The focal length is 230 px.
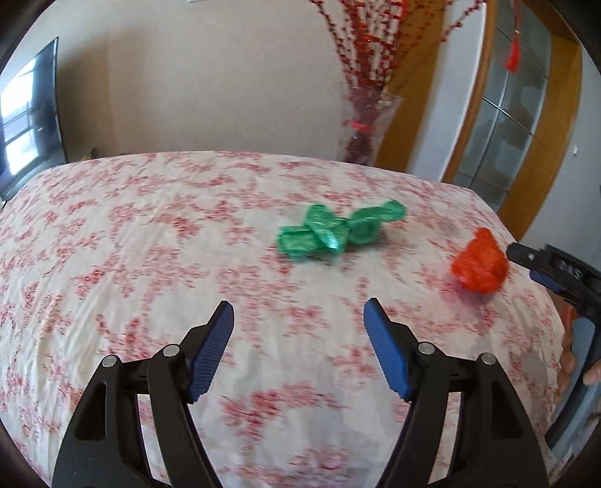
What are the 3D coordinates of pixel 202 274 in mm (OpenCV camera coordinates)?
(-81, 26, 180)

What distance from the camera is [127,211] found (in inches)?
8.88

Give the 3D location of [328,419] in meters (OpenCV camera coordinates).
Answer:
(0.017, 0.107, 0.111)

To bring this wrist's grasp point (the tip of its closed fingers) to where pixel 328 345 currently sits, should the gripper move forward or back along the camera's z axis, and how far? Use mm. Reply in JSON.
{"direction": "forward", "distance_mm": 19}

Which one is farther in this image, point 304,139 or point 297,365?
point 304,139

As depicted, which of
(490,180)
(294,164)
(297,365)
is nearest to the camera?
(297,365)

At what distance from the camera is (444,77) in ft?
1.787

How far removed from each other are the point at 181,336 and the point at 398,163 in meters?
0.886

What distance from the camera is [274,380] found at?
0.128 metres

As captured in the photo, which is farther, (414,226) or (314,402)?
(414,226)

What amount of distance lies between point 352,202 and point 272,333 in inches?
7.91

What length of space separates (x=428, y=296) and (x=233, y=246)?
190 mm

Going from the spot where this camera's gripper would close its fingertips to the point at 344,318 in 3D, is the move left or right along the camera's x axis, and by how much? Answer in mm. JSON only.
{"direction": "right", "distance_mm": 34}

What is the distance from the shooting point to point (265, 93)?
2.086 feet

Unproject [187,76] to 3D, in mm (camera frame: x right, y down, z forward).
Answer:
(-378, -564, 556)

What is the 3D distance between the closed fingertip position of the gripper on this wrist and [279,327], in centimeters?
3.8

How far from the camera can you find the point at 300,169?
34.4 cm

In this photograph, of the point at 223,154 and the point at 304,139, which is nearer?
the point at 223,154

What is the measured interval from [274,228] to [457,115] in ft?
2.960

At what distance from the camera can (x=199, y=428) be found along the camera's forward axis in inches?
3.72

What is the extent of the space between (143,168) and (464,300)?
1.579 ft

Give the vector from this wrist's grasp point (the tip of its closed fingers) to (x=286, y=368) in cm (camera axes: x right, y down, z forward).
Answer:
(-0.9, 4.6, 0.4)

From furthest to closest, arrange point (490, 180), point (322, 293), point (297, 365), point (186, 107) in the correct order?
1. point (490, 180)
2. point (186, 107)
3. point (322, 293)
4. point (297, 365)

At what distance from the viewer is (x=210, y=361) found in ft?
0.246

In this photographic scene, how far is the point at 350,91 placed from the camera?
376 millimetres

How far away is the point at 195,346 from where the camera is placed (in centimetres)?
7.2

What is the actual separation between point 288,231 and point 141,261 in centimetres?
14.1
